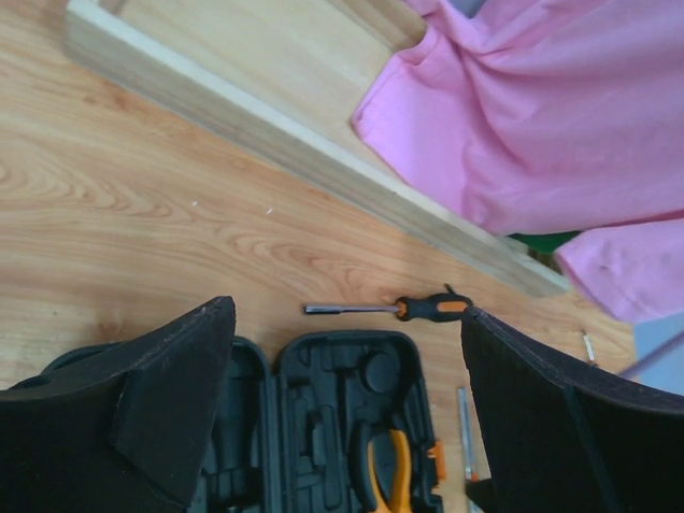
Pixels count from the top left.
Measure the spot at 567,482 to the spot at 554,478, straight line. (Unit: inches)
0.2 inches
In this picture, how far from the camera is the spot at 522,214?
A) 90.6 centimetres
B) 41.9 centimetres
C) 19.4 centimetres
B) 41.9 centimetres
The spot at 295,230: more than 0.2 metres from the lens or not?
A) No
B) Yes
B) Yes
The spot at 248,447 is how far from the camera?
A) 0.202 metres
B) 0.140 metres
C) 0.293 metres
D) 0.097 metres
C) 0.293 metres
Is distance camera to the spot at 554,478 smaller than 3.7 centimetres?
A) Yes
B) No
B) No
